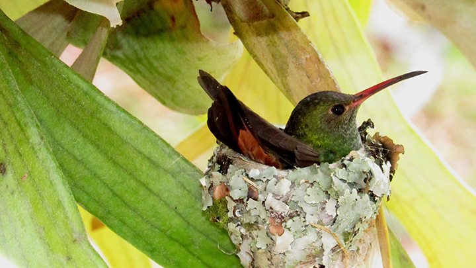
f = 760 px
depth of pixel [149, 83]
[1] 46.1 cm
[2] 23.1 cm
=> [2]
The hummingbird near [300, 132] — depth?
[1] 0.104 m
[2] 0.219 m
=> [2]
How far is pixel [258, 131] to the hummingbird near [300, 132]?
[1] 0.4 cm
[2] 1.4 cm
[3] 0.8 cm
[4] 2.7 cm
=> [4]
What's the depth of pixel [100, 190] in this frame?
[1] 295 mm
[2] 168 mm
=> [2]
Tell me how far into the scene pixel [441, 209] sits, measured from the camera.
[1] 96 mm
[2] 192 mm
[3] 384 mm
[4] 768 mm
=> [2]
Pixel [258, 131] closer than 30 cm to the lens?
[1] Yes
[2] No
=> [1]
